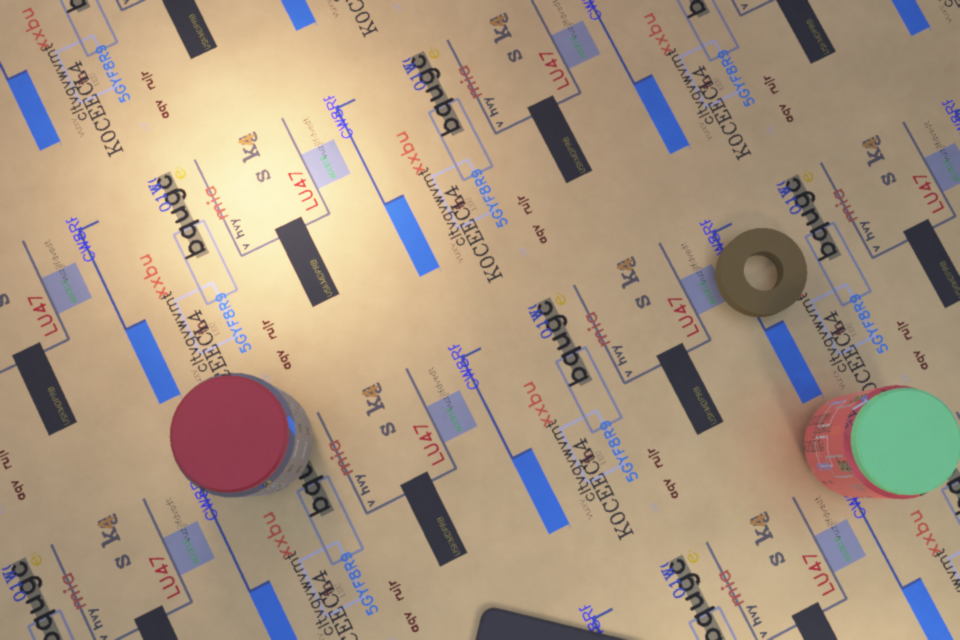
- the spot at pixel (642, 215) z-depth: 102.9 centimeters.
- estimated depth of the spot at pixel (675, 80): 104.4 centimeters.
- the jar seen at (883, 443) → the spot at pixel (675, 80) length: 34.9 centimeters.
